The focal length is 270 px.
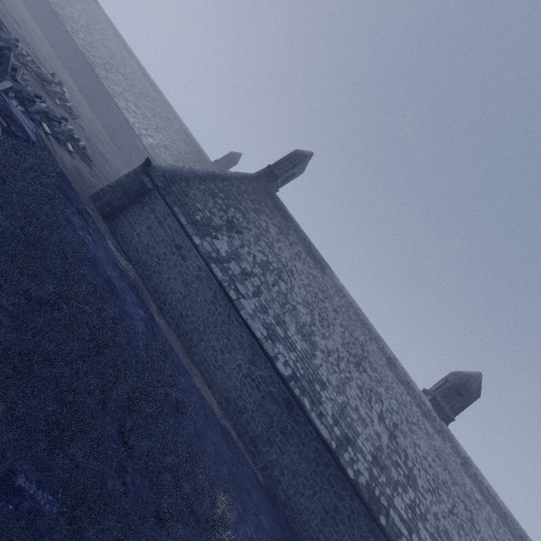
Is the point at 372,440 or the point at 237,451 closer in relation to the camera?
the point at 237,451

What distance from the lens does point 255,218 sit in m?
16.3

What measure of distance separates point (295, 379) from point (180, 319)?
560cm

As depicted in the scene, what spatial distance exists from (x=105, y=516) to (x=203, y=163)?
37.5 meters

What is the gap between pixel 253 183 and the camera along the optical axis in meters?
18.5

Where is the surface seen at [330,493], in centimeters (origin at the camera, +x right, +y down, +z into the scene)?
(234, 874, 1062)

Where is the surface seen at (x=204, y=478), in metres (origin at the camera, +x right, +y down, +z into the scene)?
(-1.61, 5.05, 6.55)

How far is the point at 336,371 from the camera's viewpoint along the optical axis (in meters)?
13.4

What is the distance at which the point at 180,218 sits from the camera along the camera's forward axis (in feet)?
41.0

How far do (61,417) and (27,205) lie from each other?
533cm

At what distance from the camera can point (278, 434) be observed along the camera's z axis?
11.0 m

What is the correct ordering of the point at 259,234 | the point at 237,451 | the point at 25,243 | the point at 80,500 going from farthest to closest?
the point at 259,234 → the point at 237,451 → the point at 25,243 → the point at 80,500

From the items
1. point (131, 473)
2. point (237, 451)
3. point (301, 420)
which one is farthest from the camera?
point (301, 420)

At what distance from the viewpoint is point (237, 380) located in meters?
11.4

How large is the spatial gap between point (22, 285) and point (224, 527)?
6857 mm

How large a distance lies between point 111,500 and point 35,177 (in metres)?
8.87

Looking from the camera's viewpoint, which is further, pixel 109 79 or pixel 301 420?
pixel 109 79

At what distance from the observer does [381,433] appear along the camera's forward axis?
13.0 metres

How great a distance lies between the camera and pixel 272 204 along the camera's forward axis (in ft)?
60.9

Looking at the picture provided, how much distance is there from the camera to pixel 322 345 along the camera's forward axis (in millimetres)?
13781

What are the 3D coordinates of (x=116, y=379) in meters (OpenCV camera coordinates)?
(-3.26, 2.30, 5.72)

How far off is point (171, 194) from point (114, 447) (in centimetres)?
1067

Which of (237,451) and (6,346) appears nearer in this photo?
(6,346)
